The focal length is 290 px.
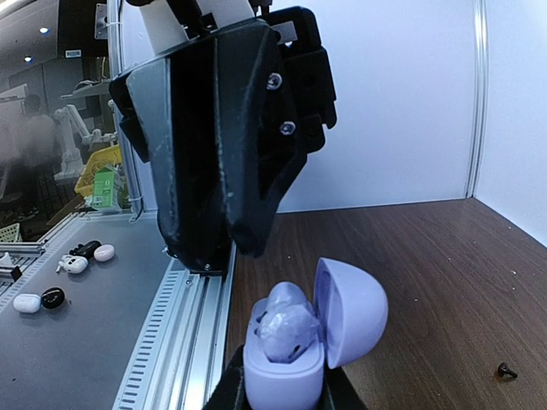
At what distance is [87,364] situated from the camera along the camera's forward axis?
29.4cm

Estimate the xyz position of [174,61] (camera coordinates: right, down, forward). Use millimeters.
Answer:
(-40, -55, 99)

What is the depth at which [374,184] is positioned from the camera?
77.5 cm

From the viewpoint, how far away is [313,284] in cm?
46.1

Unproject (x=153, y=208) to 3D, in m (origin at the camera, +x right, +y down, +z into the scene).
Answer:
(-0.351, 0.016, 0.769)

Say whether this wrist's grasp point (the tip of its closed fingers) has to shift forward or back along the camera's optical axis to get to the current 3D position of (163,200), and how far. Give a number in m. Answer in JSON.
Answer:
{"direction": "back", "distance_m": 0.024}

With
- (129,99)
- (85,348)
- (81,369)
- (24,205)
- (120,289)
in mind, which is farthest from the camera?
(24,205)

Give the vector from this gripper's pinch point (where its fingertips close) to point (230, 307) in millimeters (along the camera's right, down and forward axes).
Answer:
(-74, 106, 332)

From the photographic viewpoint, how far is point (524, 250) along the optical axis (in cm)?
47.3

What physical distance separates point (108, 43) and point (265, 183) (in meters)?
0.75

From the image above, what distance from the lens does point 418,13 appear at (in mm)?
601

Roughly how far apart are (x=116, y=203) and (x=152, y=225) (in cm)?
17.5

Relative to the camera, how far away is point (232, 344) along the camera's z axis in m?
0.35

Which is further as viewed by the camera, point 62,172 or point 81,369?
point 62,172

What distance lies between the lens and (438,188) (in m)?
0.80

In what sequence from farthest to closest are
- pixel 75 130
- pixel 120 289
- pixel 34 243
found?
pixel 75 130, pixel 34 243, pixel 120 289

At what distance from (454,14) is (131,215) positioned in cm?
109.5

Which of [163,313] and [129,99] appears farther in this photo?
[163,313]

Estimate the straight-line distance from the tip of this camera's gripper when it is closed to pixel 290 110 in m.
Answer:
0.09

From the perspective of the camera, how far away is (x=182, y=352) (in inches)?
13.08

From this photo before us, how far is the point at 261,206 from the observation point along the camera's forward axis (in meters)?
0.07

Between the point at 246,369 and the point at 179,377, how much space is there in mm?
311

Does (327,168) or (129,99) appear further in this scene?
(327,168)

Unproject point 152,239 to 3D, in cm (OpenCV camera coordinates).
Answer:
(-28.7, 8.4, 62.2)

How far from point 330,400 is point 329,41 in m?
0.73

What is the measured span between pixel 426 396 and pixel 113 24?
934mm

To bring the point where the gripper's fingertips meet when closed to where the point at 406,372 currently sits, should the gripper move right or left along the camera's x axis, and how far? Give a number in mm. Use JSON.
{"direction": "right", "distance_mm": 153}
